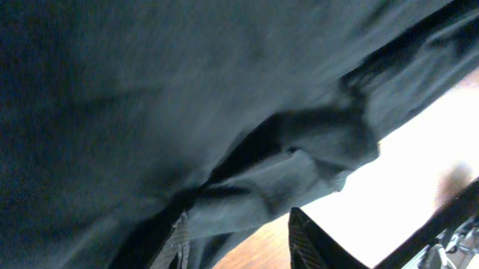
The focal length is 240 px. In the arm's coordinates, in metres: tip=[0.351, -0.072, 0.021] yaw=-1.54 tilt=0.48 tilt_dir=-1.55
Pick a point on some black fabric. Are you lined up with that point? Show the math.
Black fabric: at (150, 97)
Going straight down, the gripper lands at: (207, 175)
Offset right in the picture ≈ -0.022 m
Offset up in the picture ≈ 0.045 m
Picture right, in the arm's axes = (cos(yaw), sin(yaw)) = (cos(-1.54), sin(-1.54)) = (0.031, -1.000)
Picture up, in the arm's axes = (-sin(yaw), cos(yaw)) = (1.000, 0.031)
Move = offset right * picture right + offset up * picture up = -0.022 * (0.031, -1.000) + 0.045 * (1.000, 0.031) = (0.044, 0.023) m
New position = tip + move = (0.351, -0.072) + (0.044, 0.023) = (0.395, -0.049) m
Distance to move = sqrt(0.044^2 + 0.023^2) = 0.050 m
Lined up (within 0.02 m)? 0.050 >= 0.02, so no
